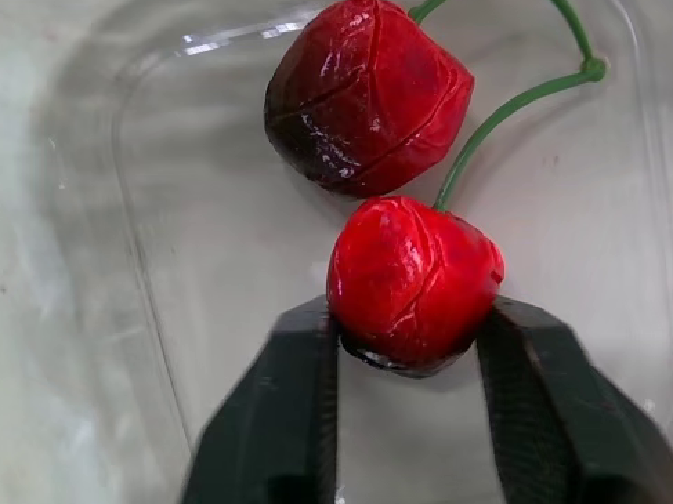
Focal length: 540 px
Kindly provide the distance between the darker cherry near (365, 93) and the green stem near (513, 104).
Estimated: 34 mm.
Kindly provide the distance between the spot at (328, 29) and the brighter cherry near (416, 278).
Estimated: 43 mm.
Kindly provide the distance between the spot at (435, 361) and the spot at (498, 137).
Estimated: 46 mm.
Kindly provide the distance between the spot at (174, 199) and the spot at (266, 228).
Estimated: 19 mm.
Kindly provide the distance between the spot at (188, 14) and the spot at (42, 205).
Estimated: 48 mm.
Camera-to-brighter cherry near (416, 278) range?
Roughly 82 mm from the viewpoint.
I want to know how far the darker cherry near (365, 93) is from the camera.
It's about 85 mm away.
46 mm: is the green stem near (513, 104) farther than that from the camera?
yep
